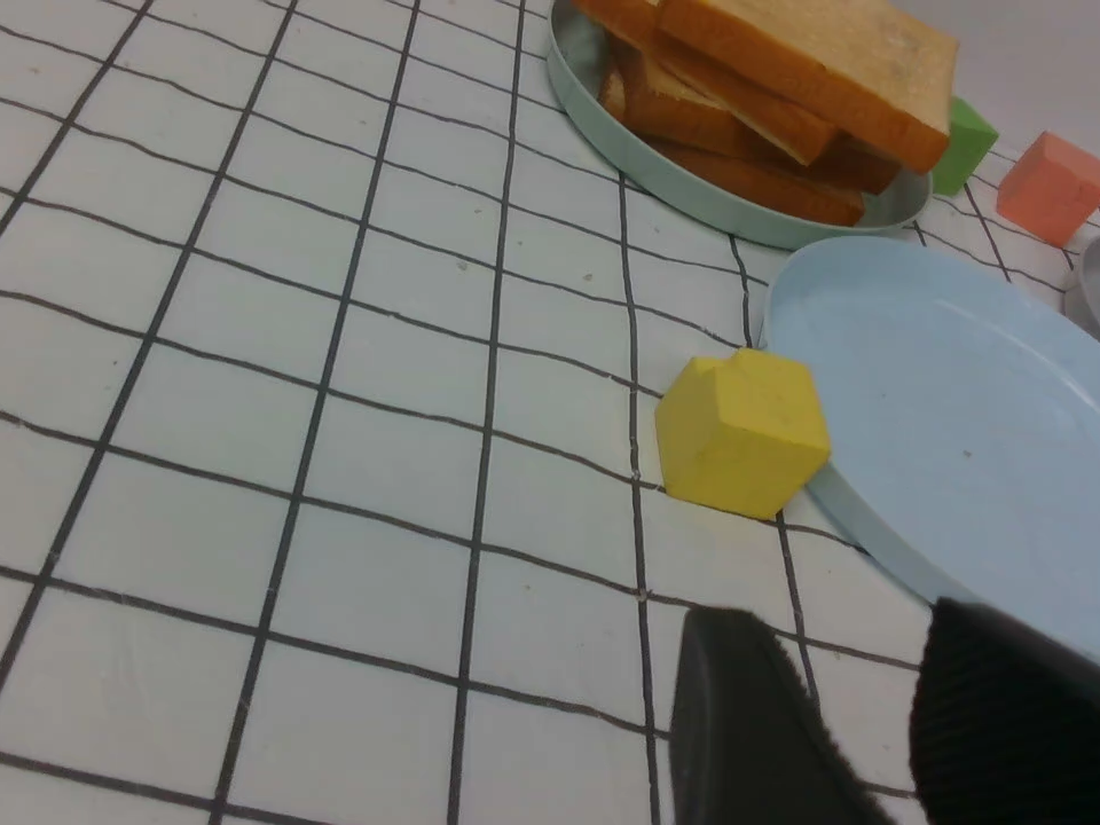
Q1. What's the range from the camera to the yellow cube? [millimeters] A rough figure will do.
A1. Roughly 284mm

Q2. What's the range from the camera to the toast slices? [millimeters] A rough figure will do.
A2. Roughly 377mm

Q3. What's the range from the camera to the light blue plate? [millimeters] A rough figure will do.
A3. Roughly 386mm

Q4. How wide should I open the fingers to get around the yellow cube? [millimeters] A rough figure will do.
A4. Roughly 47mm

